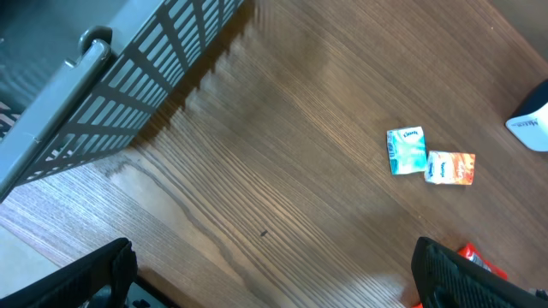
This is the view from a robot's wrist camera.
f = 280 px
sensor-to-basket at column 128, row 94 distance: 10 inches.
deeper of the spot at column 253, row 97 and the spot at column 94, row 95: The spot at column 253, row 97.
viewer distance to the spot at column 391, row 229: 18 inches.
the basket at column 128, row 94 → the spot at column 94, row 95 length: 2 inches.
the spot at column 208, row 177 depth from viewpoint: 17 inches.
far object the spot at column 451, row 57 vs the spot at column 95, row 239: The spot at column 451, row 57.
